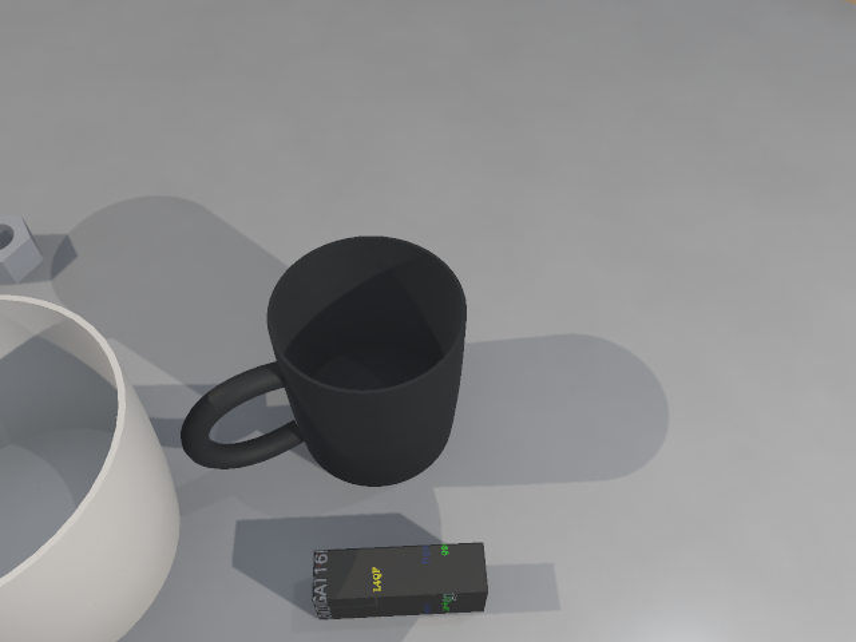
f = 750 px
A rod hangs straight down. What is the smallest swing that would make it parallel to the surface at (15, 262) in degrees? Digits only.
1
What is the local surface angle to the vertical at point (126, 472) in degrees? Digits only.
0
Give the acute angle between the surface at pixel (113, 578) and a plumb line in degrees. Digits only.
3
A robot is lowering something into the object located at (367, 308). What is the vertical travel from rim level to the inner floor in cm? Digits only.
6.9
